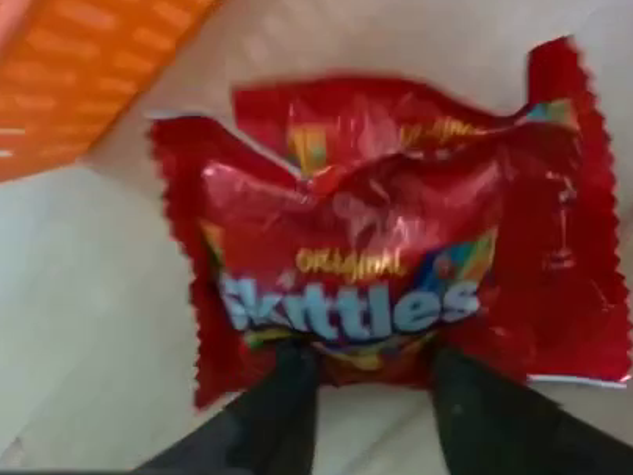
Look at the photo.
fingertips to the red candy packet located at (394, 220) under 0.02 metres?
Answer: No
